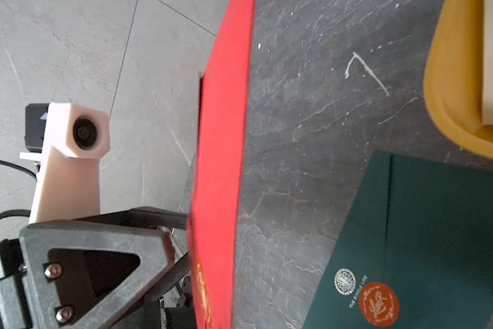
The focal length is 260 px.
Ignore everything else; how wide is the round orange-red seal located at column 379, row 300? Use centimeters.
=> 3 centimeters wide.
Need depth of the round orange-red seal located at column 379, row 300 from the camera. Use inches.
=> It's roughly 8 inches from the lens.
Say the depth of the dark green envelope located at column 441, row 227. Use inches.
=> That's 7 inches.
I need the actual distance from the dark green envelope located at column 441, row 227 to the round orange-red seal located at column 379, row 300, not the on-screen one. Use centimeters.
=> Approximately 7 centimeters.
